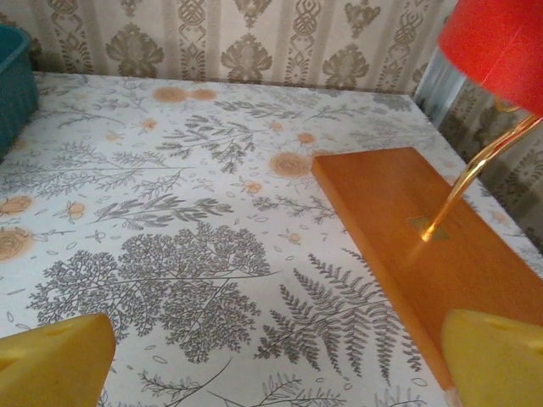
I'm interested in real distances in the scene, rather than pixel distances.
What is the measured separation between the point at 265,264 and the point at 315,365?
0.078 m

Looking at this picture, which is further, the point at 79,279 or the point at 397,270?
the point at 397,270

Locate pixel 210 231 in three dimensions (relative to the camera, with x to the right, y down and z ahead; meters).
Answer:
(-0.050, 0.022, 0.264)

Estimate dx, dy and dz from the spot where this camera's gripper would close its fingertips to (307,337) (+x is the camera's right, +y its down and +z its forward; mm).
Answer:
(21, 51, 121)

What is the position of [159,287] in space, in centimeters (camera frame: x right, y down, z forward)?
(-7.8, 5.7, 22.5)

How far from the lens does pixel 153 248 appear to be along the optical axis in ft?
0.803

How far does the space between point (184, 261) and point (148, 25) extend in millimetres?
311

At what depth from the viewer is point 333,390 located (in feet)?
0.635

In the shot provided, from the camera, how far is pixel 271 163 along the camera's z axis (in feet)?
1.102

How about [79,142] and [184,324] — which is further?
[79,142]

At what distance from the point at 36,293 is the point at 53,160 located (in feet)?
0.449

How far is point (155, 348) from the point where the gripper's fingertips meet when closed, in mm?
136

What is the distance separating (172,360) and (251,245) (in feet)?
0.325

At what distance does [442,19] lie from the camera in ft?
1.444

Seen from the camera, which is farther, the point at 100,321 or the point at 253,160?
the point at 253,160

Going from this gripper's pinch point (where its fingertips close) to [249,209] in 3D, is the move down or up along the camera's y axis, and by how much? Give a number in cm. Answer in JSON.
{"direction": "up", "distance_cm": 3.0}

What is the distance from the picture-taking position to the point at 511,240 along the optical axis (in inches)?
11.94

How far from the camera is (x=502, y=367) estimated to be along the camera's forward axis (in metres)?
0.071

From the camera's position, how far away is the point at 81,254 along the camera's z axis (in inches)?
9.17

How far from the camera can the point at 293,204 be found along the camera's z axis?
11.74 inches

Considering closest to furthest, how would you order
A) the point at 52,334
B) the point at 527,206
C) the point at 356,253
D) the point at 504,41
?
1. the point at 52,334
2. the point at 504,41
3. the point at 356,253
4. the point at 527,206

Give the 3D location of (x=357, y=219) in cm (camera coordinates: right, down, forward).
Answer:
(7.0, 1.3, 27.8)

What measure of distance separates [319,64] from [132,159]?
0.292 m

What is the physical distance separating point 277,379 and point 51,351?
0.496 ft

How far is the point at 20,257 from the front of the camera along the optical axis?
0.737 feet

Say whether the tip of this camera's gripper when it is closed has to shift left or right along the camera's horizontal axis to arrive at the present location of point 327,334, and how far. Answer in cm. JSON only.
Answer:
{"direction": "right", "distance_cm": 3.4}

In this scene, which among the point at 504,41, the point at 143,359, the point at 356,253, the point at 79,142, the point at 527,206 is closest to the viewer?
the point at 504,41
